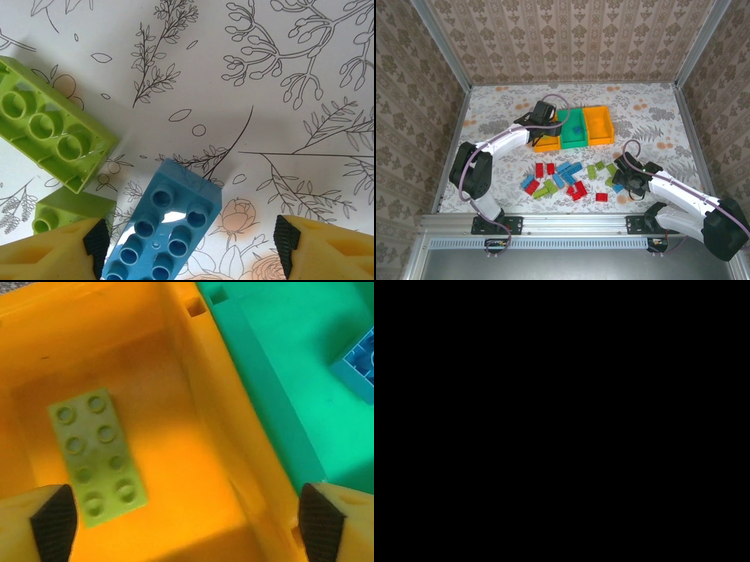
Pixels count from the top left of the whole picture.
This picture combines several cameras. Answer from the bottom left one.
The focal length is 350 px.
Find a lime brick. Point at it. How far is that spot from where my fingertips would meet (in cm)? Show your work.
Where the fingertips would meet: pixel (187, 500), depth: about 9.4 cm
Lime brick: pixel (99, 453), depth: about 17.4 cm
Ahead = object depth - fingertip depth = 17.4 - 9.4 = 8.0 cm
Right of the fingertips: about -4.2 cm
Down from the fingertips: about 0.6 cm
Total distance = sqrt(ahead^2 + right^2 + down^2) = sqrt(8.0^2 + (-4.2)^2 + 0.6^2) = 9.1 cm
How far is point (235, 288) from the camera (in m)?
0.196
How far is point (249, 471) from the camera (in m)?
0.126
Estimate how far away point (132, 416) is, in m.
0.197
